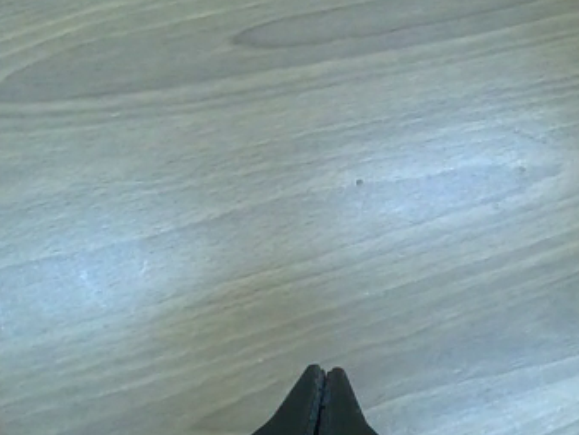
**Question:** If you measured straight from point x=235, y=350 to point x=360, y=228 with a ruler, what would you get?
**Answer:** 2.9 inches

**Question:** Please determine how far apart point x=230, y=28 and point x=285, y=269 are.
**Answer:** 4.0 inches

**Question:** Please tell me the depth of point x=504, y=298 as seen from the camera.
**Answer:** 11.4 inches

**Question:** distance point x=204, y=360 and point x=149, y=338
**Answer:** 0.9 inches

**Question:** What's the depth of point x=149, y=338 in this frame?
**Answer:** 10.6 inches

**Question:** Report the depth value at point x=360, y=228.
**Answer:** 11.2 inches

